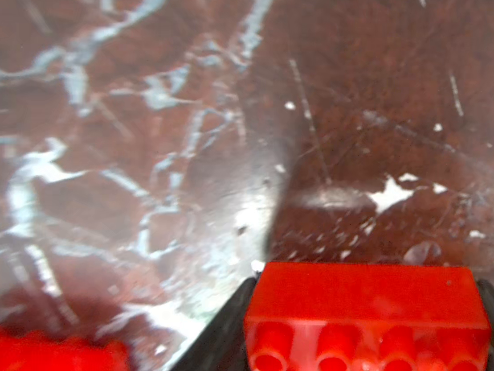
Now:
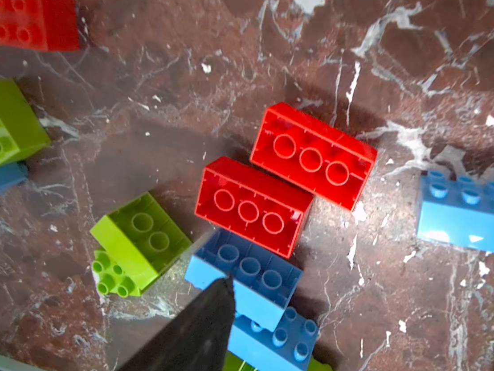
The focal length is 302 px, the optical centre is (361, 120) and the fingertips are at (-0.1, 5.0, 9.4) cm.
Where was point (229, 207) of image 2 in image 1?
out of view
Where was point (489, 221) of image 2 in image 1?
out of view
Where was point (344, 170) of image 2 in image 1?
out of view
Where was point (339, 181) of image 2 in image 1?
out of view
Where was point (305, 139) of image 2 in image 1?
out of view
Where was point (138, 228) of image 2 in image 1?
out of view
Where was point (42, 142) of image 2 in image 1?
out of view
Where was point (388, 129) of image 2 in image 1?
[130, 313]
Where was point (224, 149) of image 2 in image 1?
out of view
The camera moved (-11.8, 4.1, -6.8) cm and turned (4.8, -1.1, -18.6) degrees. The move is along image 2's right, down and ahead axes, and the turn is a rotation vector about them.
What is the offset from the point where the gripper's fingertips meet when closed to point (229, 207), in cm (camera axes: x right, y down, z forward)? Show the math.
Match in image 1: out of view, so can't triangulate
Depth by eye ≈ 18.3 cm
Right of the camera ≈ -8.0 cm
Down from the camera ≈ 4.9 cm
From the fingertips = (right, down, depth) - fingertips = (-8.0, 4.9, 18.3) - (-0.1, 5.0, 9.4) = (-7.9, -0.1, 8.9) cm
Would closing now pinch that exact spot? no
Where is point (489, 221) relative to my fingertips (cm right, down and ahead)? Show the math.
Match in image 1: out of view, so can't triangulate
Depth by eye ≈ 14.7 cm
Right of the camera ≈ 6.2 cm
Down from the camera ≈ 4.6 cm
From the fingertips = (right, down, depth) - fingertips = (6.2, 4.6, 14.7) - (-0.1, 5.0, 9.4) = (6.3, -0.4, 5.3) cm
Would closing now pinch that exact spot? no
